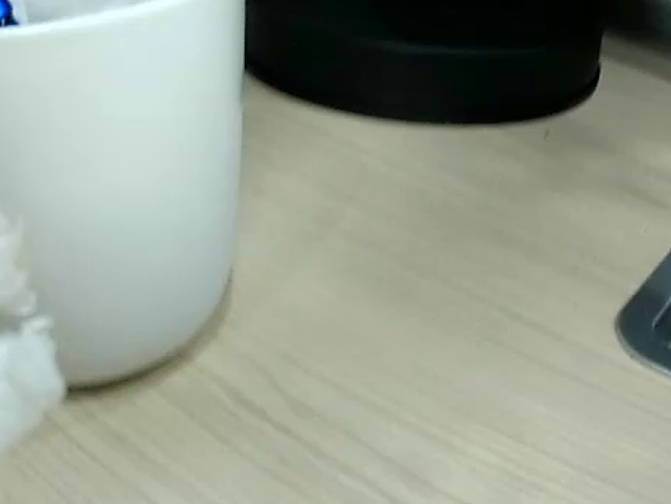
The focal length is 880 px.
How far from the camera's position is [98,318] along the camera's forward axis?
0.569 ft

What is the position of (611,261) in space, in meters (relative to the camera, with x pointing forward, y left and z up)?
(0.231, -0.075, -0.003)

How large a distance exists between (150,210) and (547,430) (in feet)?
0.31

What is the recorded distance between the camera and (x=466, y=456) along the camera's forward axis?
17.4 centimetres

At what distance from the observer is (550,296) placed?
0.22 metres

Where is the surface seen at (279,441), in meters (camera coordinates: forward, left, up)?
(0.177, 0.012, -0.039)

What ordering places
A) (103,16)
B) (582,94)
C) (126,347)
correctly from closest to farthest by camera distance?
(103,16) < (126,347) < (582,94)

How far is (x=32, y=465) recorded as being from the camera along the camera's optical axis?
16.8cm

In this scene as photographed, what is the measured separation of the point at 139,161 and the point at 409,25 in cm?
17.4

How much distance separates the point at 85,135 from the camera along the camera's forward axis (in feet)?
0.49

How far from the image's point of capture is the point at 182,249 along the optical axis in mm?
177

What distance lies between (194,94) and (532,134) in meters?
0.16

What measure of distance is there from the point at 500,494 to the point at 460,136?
154 millimetres

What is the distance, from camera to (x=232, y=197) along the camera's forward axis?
19.2 cm

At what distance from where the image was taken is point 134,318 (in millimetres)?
178

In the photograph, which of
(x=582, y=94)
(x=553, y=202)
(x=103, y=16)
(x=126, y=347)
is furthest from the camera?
(x=582, y=94)

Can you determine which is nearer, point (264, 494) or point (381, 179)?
point (264, 494)

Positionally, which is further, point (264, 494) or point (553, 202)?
point (553, 202)

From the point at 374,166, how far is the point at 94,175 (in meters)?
0.13

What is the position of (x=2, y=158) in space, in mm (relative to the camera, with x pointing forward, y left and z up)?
(147, 62, 17)

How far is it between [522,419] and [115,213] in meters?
0.10

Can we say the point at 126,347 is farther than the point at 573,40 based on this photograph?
No

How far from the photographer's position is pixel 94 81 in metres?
0.14
